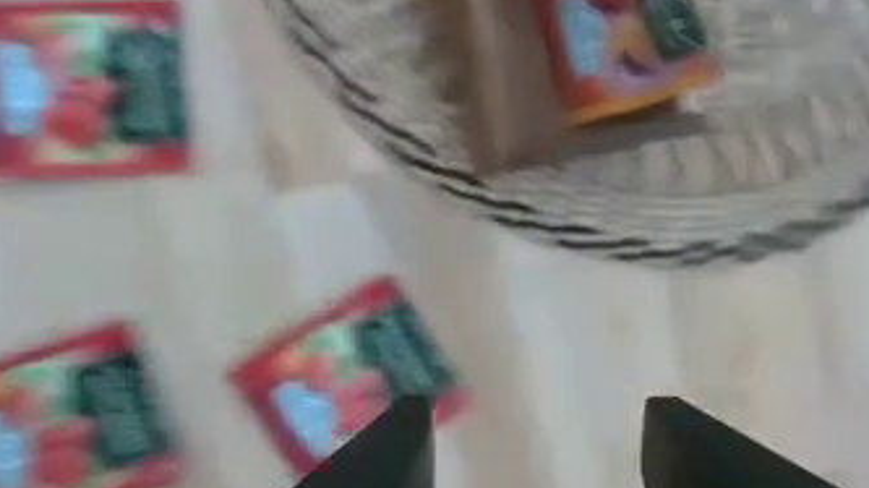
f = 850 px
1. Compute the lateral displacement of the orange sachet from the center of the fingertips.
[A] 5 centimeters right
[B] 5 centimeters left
A
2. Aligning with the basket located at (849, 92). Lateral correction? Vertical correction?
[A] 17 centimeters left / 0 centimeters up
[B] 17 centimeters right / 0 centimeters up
B
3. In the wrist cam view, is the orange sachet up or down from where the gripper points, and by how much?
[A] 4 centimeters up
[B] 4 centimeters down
A
